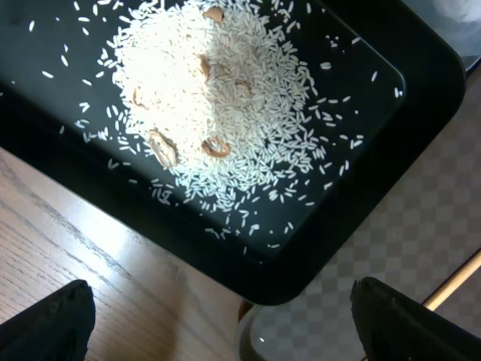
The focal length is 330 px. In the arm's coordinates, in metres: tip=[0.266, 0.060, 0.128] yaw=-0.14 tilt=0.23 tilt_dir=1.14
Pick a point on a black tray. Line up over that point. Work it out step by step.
Black tray: at (404, 51)
Going straight down, the gripper lands at: (207, 183)
Error right in the image ≈ 0.120 m
Error up in the image ≈ 0.087 m
Image right, in the arm's axes = (cos(yaw), sin(yaw)) = (cos(-0.14), sin(-0.14)) = (0.990, -0.140)
Image up, in the arm's axes = (-sin(yaw), cos(yaw)) = (0.140, 0.990)
Move = error right × image right + error up × image up = 0.120 × (0.990, -0.140) + 0.087 × (0.140, 0.990) = (0.131, 0.069) m
New position = tip + move = (0.266, 0.060) + (0.131, 0.069) = (0.397, 0.129) m
Length of the move = √(0.131² + 0.069²) = 0.148 m
Lined up before moving (within 0.02 m)? 0.148 ≥ 0.02, so no
